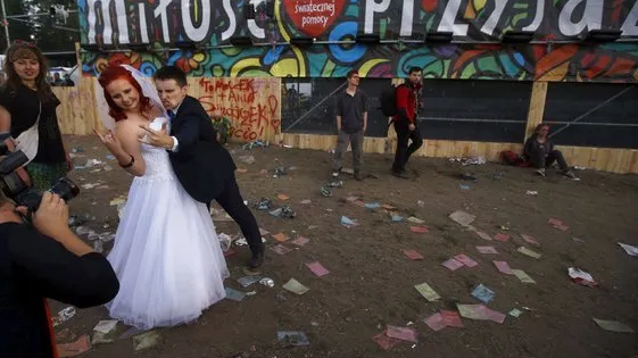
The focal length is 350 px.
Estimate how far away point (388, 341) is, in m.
2.695
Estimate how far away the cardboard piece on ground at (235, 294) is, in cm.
320.3
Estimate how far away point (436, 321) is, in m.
2.916
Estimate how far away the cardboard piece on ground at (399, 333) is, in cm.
277.5
